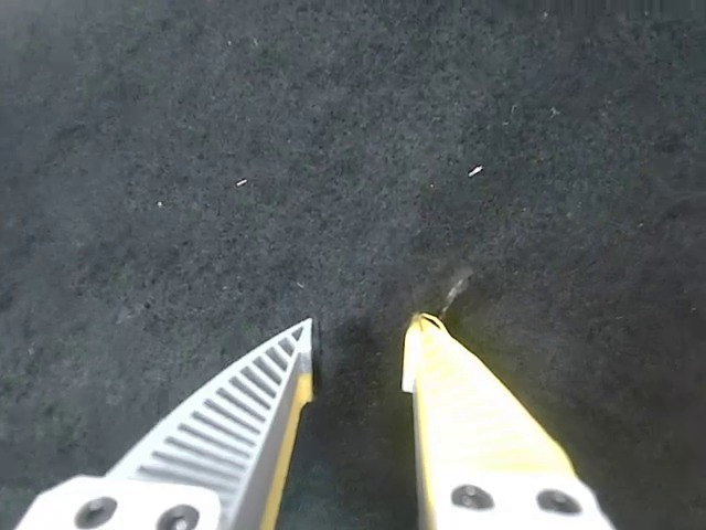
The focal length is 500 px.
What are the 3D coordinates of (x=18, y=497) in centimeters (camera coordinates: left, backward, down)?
(8.5, -13.2, 6.3)

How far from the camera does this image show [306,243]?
0.469 feet

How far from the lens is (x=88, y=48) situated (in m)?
0.154

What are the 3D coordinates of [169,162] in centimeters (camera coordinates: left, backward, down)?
(5.0, -14.8, -2.8)

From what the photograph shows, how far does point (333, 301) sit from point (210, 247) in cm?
3.9

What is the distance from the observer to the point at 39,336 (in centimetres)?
14.0

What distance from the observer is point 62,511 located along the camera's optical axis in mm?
68

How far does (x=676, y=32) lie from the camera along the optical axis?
0.152 m

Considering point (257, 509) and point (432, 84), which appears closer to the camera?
point (257, 509)

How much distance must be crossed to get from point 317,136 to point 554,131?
0.228 ft

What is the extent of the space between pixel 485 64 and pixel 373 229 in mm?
61

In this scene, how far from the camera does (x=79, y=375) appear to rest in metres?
0.138

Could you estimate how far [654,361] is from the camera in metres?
0.137

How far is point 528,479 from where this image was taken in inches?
2.96

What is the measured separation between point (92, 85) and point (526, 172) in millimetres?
132

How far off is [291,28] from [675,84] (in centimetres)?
11.7

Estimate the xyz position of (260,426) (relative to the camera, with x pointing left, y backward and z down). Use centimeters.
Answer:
(1.5, -9.2, 3.1)

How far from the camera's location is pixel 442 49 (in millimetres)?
152

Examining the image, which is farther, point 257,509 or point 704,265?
point 704,265

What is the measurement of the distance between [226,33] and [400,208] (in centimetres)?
7.6
